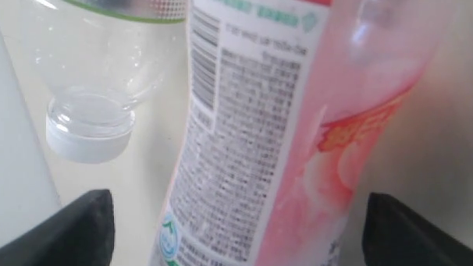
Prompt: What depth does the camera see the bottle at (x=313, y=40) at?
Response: 76 millimetres

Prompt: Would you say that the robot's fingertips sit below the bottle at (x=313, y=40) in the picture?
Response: yes

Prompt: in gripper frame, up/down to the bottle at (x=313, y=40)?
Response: 59 millimetres up

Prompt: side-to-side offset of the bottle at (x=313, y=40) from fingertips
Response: 13 millimetres to the right

